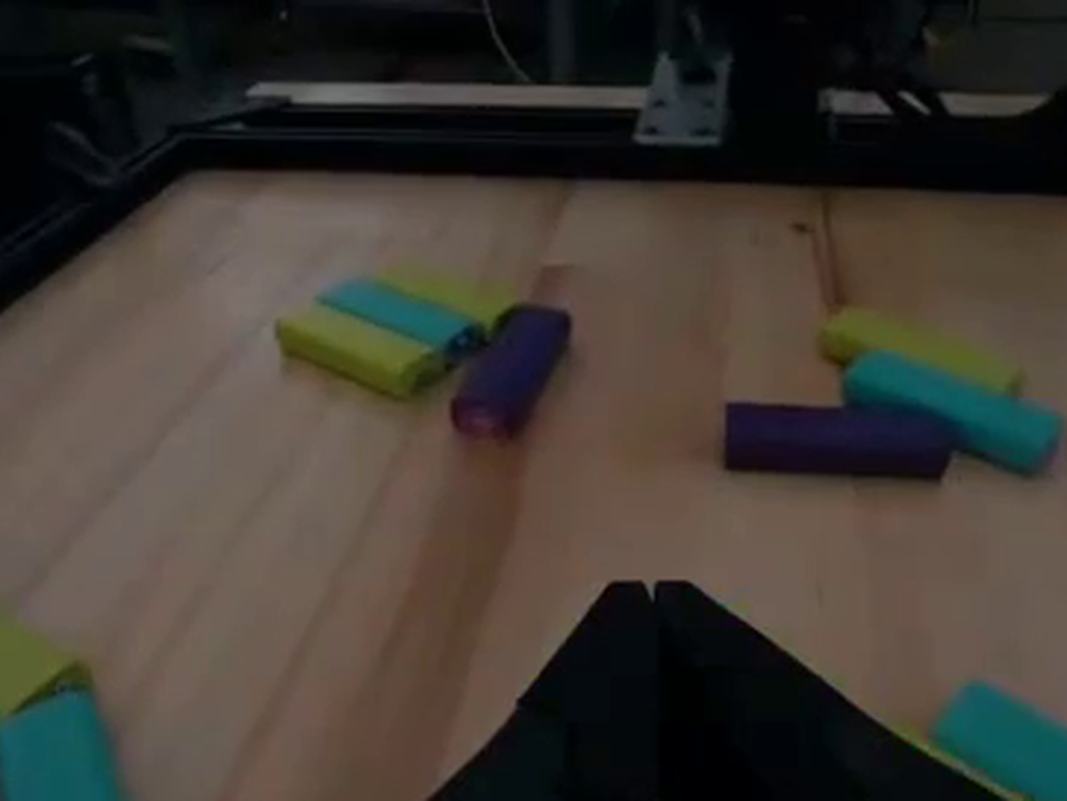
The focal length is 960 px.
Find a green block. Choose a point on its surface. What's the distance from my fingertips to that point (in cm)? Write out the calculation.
Where the fingertips would meet: at (658, 626), depth ≈ 11.0 cm
Green block: at (1006, 425), depth ≈ 32.7 cm
Forward = object depth - fingertip depth = 32.7 - 11.0 = 21.7 cm
Right of the fingertips ≈ 14.0 cm
Down from the fingertips ≈ -3.1 cm
Total distance = √(forward² + right² + down²) = √(21.7² + 14.0² + (-3.1)²) = 26.0 cm
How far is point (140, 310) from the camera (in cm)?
44.8
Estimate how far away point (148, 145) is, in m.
0.585
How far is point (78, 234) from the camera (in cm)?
50.6
